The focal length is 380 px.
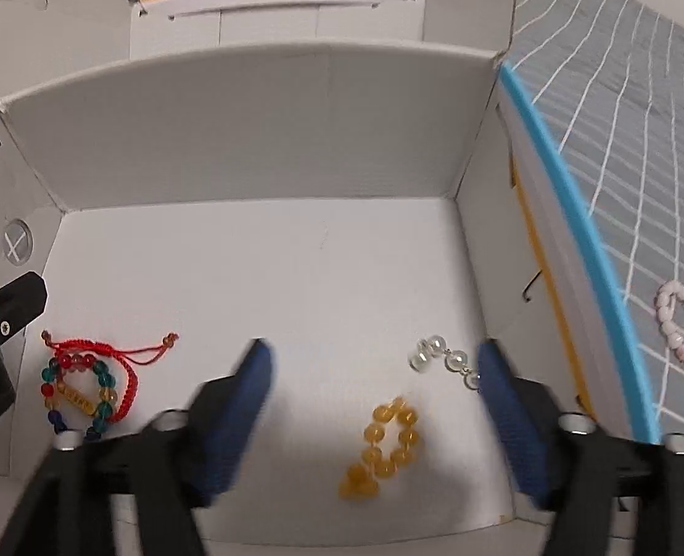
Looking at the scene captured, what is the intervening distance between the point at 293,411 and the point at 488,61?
0.708 ft

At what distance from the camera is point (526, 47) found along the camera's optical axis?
1.464 ft

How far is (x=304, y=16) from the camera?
1.112 ft

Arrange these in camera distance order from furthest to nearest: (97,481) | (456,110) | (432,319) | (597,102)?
(597,102)
(432,319)
(456,110)
(97,481)

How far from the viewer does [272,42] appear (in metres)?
0.164

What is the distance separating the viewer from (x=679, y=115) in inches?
15.46

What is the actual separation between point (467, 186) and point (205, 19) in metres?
0.343

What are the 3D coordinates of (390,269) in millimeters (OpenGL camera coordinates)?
(31, 5, -239)

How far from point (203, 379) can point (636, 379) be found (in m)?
0.206

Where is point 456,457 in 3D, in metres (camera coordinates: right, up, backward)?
(0.059, -0.098, -0.183)

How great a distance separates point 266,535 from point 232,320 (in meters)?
0.126

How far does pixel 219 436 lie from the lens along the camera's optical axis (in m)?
0.075

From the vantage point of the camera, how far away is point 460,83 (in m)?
0.182

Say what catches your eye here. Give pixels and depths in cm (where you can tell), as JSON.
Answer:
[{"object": "short pearl strand", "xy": [443, 361]}, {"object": "yellow bead bracelet", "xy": [385, 446]}, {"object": "white cardboard box", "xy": [246, 128], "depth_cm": 21.0}]

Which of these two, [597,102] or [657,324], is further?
[597,102]

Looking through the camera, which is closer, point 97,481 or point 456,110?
point 97,481

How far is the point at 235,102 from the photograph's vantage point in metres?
0.193

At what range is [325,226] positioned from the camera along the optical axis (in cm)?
25.4
